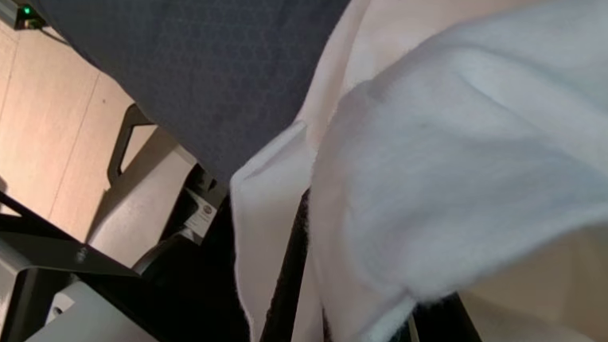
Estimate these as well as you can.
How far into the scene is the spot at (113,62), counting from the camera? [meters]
0.26
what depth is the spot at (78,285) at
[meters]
0.38
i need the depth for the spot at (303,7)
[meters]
0.20
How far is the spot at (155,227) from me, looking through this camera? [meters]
0.75
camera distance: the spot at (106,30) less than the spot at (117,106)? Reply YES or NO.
YES
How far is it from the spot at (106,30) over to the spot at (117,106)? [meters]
0.87
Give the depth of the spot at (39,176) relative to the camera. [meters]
1.27
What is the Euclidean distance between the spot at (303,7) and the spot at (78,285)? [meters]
0.29
